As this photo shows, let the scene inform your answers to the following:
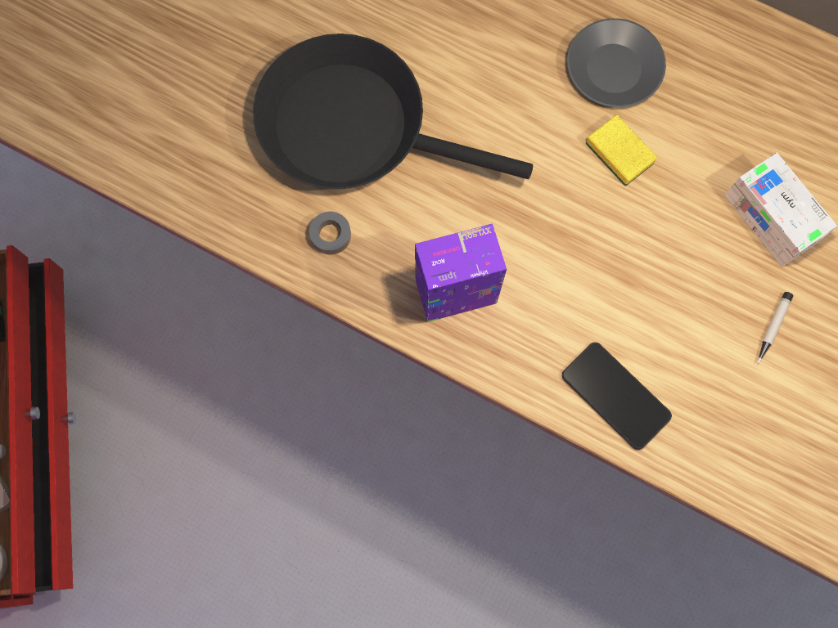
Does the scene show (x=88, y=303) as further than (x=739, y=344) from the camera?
Yes

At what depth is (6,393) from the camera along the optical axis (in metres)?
1.982

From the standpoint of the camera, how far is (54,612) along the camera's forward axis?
208.6 centimetres

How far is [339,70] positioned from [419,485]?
103.9 centimetres

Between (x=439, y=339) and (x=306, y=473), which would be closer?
(x=439, y=339)

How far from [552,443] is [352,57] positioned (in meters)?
1.080

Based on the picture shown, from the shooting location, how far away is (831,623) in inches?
81.72

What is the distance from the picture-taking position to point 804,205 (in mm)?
1305

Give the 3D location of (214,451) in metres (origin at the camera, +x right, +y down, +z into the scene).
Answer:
(-0.458, 0.308, 2.170)

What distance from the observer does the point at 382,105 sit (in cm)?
141.4

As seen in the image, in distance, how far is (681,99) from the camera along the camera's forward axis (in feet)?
4.659

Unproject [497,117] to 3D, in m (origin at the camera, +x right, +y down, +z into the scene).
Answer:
(0.114, -0.287, 1.414)

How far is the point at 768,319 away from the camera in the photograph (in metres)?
1.337

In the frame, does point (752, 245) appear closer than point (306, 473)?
Yes

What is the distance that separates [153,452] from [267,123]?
1046 millimetres

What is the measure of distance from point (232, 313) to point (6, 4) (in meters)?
0.934

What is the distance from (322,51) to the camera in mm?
1413
